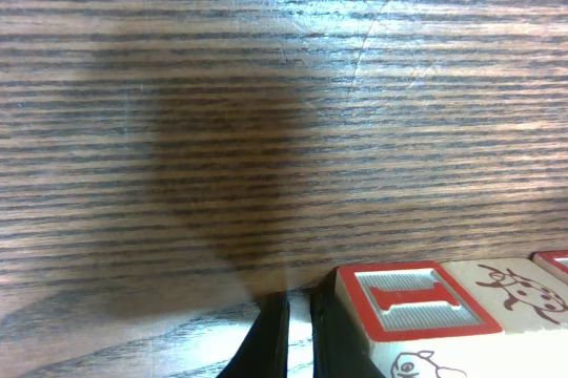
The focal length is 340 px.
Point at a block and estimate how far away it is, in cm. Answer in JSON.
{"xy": [424, 324], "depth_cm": 7.3}
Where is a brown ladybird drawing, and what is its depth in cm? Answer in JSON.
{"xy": [529, 293], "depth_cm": 8.5}
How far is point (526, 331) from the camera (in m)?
0.072
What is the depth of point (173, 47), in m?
0.072
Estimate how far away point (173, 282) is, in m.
0.089
